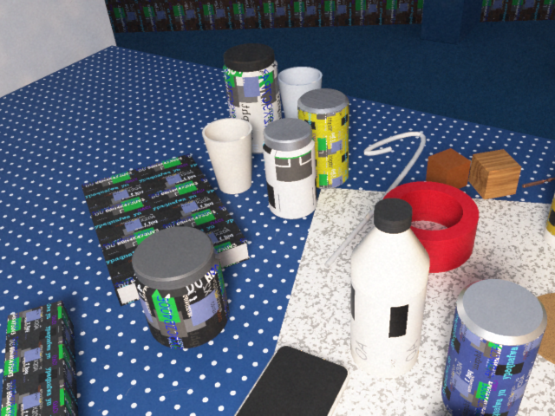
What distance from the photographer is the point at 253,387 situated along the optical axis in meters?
0.503

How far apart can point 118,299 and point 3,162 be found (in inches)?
15.93

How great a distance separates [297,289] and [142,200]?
0.246 m

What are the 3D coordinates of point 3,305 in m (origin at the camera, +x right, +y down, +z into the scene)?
(-0.302, 0.108, 0.626)

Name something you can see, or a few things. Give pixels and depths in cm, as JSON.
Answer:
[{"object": "jar", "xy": [290, 167], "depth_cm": 65.0}, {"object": "can", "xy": [328, 133], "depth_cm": 69.5}, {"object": "cup", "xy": [230, 153], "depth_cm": 71.2}]

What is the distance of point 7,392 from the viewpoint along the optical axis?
0.486 meters

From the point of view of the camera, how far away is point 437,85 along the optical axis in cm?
265.2

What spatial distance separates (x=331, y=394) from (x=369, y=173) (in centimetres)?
36.6

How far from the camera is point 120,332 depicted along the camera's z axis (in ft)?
1.904

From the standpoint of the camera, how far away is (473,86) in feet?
8.590

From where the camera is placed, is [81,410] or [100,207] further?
[100,207]

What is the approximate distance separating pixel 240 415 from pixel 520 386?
0.768 feet

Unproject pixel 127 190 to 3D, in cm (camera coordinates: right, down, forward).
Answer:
(-19.7, -2.4, 74.0)

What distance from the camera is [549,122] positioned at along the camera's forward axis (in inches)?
90.48

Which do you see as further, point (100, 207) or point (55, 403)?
point (100, 207)

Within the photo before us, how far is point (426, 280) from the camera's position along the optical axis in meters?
0.451

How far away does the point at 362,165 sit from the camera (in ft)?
2.594
